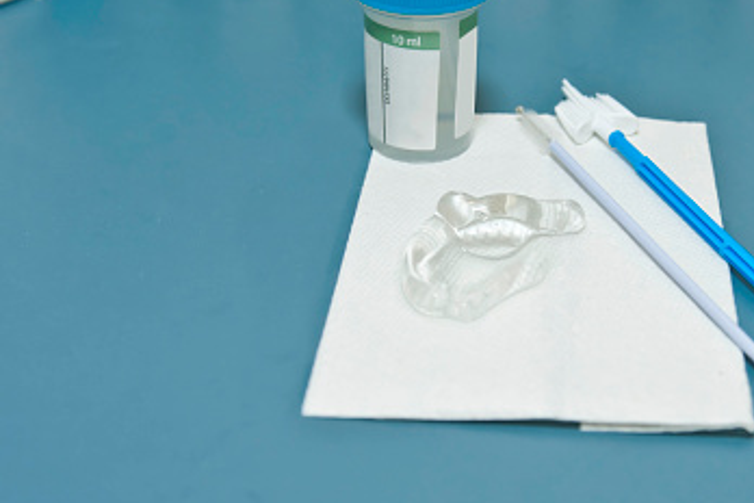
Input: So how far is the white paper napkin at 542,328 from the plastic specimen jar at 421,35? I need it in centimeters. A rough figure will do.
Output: Close to 9 centimeters.
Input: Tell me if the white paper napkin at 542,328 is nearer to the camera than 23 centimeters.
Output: No
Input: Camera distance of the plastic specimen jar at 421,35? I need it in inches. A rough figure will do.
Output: 18 inches, roughly.
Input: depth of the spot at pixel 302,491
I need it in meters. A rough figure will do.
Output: Approximately 0.39 meters.
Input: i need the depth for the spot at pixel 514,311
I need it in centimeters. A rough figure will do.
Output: It's roughly 44 centimeters from the lens.
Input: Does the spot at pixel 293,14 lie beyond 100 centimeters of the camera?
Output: No
